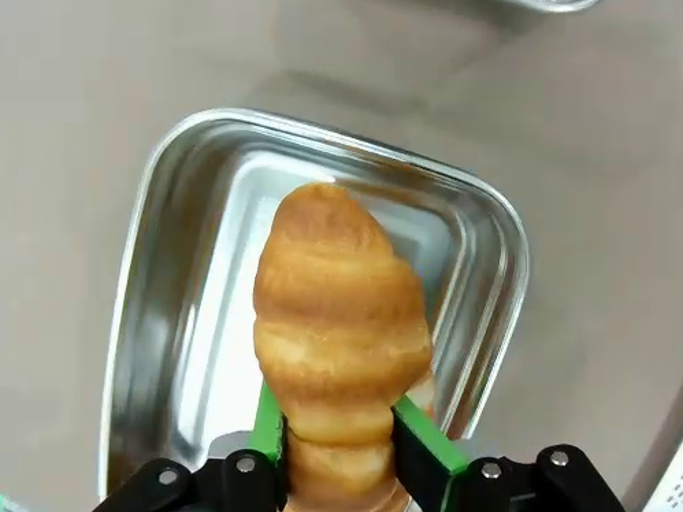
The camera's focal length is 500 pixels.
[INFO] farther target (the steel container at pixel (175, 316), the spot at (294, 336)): steel container at pixel (175, 316)
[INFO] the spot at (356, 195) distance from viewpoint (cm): 19.8
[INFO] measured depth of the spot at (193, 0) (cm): 19.0
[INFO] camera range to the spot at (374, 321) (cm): 11.7
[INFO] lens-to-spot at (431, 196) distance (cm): 19.6
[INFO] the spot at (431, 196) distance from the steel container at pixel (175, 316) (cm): 11.8
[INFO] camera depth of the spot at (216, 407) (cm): 22.1
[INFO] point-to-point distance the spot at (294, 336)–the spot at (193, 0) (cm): 15.9
